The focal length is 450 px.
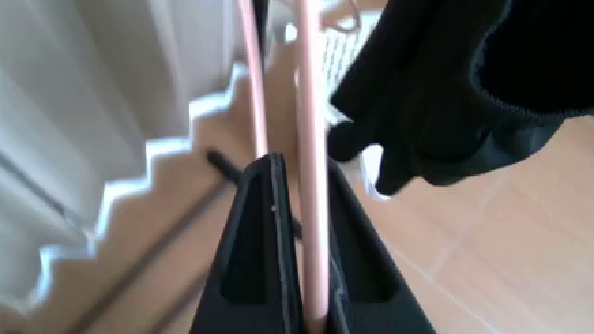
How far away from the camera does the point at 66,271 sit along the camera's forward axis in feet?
3.811

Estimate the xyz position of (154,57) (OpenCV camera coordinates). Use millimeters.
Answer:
(-292, -224, 893)

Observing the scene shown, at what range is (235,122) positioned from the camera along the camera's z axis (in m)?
1.364

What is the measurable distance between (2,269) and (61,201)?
220mm

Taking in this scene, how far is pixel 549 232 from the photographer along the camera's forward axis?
1.354 m

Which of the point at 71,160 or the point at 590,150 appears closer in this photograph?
the point at 71,160

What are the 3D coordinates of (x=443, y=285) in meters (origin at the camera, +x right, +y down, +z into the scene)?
(0.407, 0.333, 1.263)

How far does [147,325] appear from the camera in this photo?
44.08 inches

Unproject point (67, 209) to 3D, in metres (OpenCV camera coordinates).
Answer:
(-0.569, 0.103, 1.043)

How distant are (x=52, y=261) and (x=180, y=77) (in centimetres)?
64.1

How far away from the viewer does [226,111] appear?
4.509 ft

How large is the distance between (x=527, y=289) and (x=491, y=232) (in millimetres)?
182

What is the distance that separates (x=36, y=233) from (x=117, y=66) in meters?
0.481

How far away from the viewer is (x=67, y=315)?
111.6 cm

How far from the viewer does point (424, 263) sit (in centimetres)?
129.0

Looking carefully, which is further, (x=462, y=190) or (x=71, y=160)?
(x=462, y=190)

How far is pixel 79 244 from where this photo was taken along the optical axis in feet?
3.835

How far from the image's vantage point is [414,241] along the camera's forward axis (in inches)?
51.93

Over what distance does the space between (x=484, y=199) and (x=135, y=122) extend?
1.042 meters

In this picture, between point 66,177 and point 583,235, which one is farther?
point 583,235

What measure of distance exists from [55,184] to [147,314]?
1.401 feet
